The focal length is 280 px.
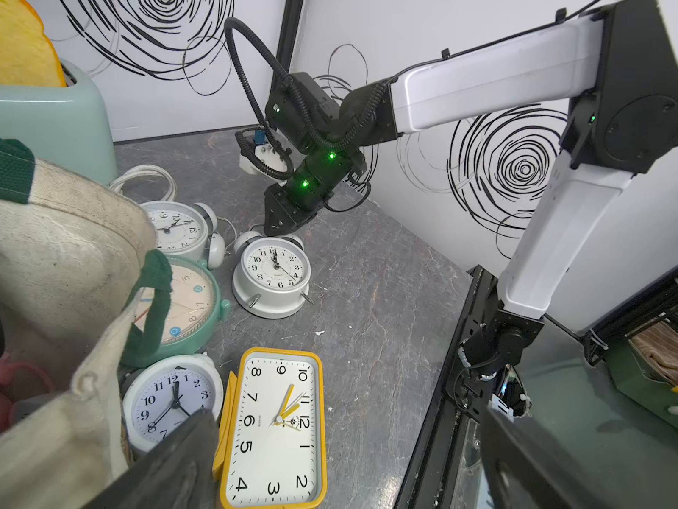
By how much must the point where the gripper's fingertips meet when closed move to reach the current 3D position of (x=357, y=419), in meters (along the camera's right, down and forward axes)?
(0.022, 0.148, 0.268)

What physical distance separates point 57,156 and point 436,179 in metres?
0.685

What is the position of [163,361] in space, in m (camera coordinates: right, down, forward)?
(-0.178, 0.102, 0.294)

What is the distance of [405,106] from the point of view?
0.966ft

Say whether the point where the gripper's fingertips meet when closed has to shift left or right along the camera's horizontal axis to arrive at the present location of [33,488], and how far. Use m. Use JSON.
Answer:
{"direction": "left", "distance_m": 0.106}

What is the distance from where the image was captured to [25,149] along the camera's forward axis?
0.199 m

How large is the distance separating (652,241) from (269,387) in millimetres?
742

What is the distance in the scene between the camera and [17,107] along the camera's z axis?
30.3cm

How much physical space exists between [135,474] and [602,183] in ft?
1.296

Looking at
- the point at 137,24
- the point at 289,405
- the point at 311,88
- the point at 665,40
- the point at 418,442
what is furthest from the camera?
the point at 137,24

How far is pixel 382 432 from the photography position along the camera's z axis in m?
0.362

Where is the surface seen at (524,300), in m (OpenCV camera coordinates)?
(0.250, 0.058, 0.372)

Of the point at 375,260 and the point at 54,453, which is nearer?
the point at 54,453

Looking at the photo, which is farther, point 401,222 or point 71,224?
point 401,222

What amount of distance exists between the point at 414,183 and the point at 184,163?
535 mm

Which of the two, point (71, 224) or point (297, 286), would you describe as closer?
point (71, 224)

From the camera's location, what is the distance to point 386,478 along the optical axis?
328 mm

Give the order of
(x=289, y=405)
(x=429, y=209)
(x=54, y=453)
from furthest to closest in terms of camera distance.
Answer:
(x=429, y=209) > (x=289, y=405) > (x=54, y=453)

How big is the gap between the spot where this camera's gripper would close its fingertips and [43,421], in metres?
0.100

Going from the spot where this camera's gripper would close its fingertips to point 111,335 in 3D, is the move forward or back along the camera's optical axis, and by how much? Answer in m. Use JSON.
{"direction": "forward", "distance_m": 0.034}

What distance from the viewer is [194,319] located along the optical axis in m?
0.328

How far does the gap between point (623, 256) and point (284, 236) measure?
0.686 m

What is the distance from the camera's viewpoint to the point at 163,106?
63.1cm

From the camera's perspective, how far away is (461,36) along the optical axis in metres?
0.574

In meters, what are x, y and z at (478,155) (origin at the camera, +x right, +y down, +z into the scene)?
(0.320, -0.210, 0.637)

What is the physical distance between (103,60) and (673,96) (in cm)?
76.7

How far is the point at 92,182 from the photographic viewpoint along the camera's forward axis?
0.698 ft
